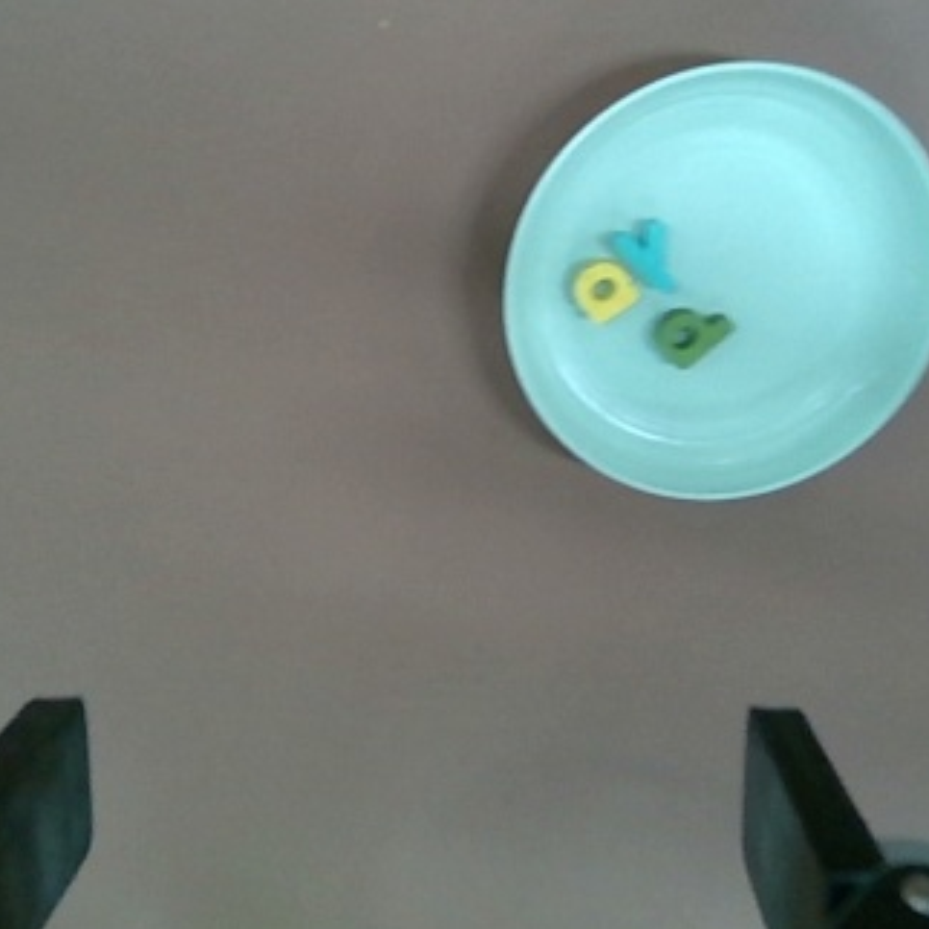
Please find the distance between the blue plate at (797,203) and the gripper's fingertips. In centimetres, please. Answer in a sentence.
Distance from the claw tips to the blue plate is estimated at 37.8 cm.
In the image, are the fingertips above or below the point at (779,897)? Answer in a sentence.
The fingertips appear above the point at (779,897) in the image.
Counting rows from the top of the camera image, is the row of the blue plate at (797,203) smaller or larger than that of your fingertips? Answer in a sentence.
The row number is smaller for the blue plate at (797,203).
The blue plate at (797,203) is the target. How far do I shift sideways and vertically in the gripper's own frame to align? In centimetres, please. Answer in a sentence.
To line the gripper up with the blue plate at (797,203) in its own frame, it should move 14.6 cm to the right and 7.5 cm up.
